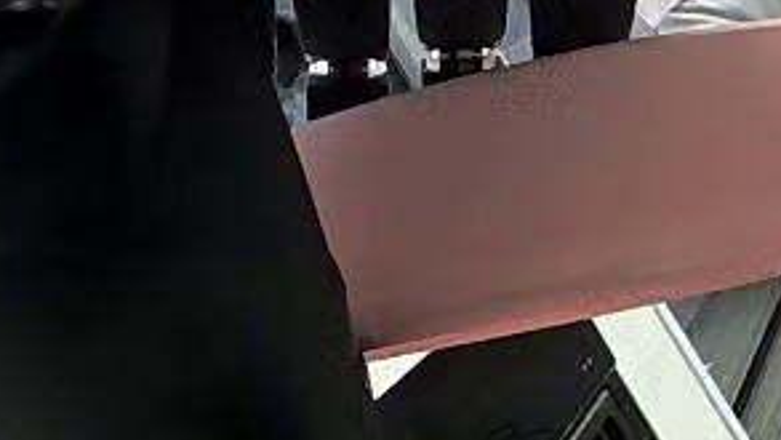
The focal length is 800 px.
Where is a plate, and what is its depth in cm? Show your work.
Location: (670, 166)
Edges: (630, 43), (683, 297)
Apparent size = √((683 - 630)² + (297 - 43)²) = 259 px
Physical size ≈ 3.1 cm
Depth = focal length × physical size / apparent size = 800 × 3.1 / 259 = 9.6 cm
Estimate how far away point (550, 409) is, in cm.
51.5
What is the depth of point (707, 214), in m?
0.091
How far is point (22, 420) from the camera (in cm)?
6.0
